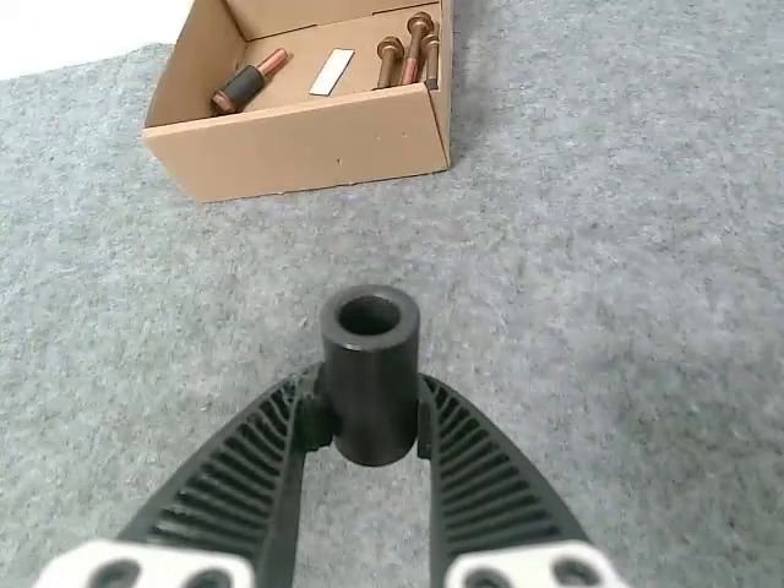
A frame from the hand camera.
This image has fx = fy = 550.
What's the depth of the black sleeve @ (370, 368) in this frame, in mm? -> 112
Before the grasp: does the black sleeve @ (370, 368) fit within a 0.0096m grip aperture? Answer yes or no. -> No
